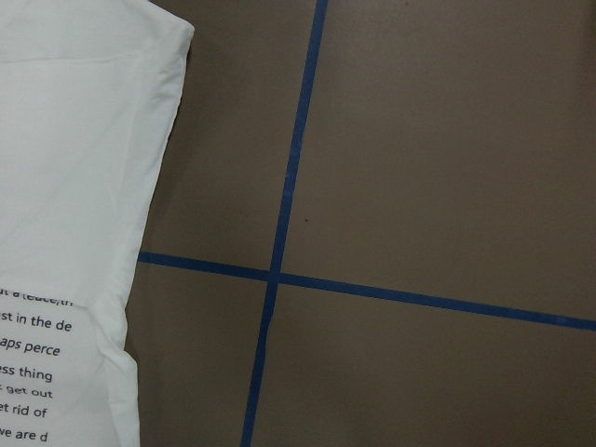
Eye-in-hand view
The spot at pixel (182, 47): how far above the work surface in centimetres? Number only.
2.0

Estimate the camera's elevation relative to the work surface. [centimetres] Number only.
39.4

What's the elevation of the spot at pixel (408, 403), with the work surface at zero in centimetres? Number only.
0.0

